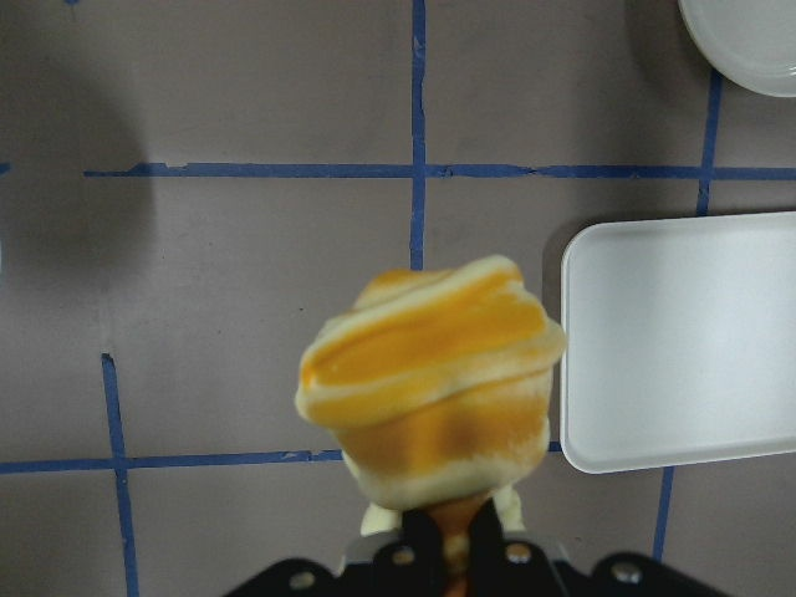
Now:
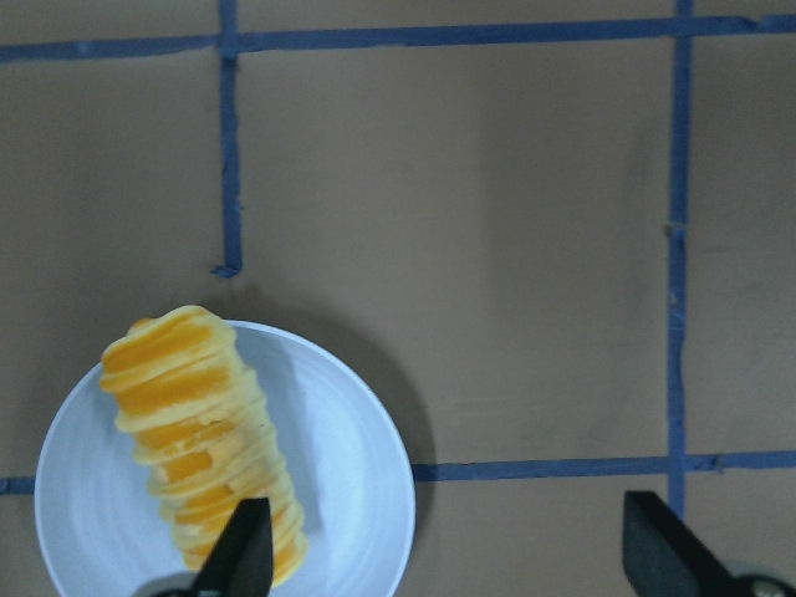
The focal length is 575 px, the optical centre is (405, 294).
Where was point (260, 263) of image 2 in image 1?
out of view
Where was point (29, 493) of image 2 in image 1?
out of view
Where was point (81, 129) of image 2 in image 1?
out of view
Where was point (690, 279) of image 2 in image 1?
[430, 27]
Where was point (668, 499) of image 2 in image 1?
[413, 197]
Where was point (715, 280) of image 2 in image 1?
[448, 29]
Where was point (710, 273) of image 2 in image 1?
[445, 23]
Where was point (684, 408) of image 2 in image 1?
[424, 128]
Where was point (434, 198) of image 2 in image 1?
out of view
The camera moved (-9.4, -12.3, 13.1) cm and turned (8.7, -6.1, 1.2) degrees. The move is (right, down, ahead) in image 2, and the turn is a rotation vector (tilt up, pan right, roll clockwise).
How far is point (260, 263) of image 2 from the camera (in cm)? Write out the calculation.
Match in image 1: out of view, so can't triangulate
Depth by eye ≈ 31.5 cm
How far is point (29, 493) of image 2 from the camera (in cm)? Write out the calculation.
Match in image 1: out of view, so can't triangulate
Depth by eye ≈ 32.6 cm
